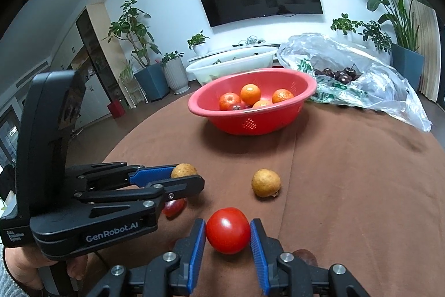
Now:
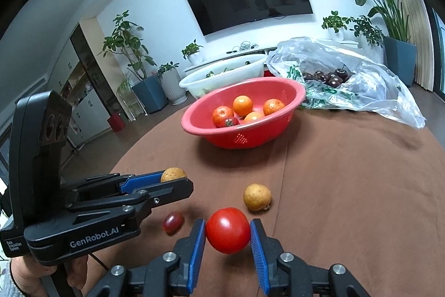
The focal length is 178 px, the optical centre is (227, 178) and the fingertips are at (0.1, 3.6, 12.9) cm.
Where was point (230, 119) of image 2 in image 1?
[238, 105]
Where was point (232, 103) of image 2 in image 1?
[240, 91]
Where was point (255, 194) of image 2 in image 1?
[265, 179]
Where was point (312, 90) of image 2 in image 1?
[321, 84]
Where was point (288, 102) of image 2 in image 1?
[299, 93]
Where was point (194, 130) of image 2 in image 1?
[200, 111]
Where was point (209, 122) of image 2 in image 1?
[216, 106]
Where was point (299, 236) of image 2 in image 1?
[309, 227]
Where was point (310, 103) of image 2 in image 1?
[319, 97]
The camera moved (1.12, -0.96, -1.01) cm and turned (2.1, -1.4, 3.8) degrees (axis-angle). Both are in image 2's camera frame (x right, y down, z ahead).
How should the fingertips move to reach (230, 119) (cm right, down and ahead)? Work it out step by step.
Same point in image 1: (238, 105)
Lens distortion: small
With the camera's turn undone = (238, 105) rotated by (-2.1, 1.4, -3.8) degrees = (238, 112)
Shift in x = 238 − 230 = 8 px, too small to triangulate
Depth by eye ≈ 27.0 cm
Right of the camera ≈ 0.5 cm
Down from the camera ≈ -9.3 cm
From the fingertips = (right, down, depth) − fingertips = (0.5, -9.3, 27.0) − (0.1, 3.6, 12.9) = (0.4, -12.9, 14.1) cm
Would the fingertips close on that exact spot? no
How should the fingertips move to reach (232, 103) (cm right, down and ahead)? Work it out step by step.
Same point in image 1: (240, 91)
Lens distortion: small
With the camera's turn undone = (240, 91) rotated by (-2.1, 1.4, -3.8) degrees = (239, 98)
Shift in x = 239 − 232 = 7 px, too small to triangulate
Depth by eye ≈ 32.5 cm
Right of the camera ≈ 1.0 cm
Down from the camera ≈ -14.5 cm
From the fingertips = (right, down, depth) − fingertips = (1.0, -14.5, 32.5) − (0.1, 3.6, 12.9) = (0.9, -18.1, 19.6) cm
Would the fingertips close on that exact spot? no
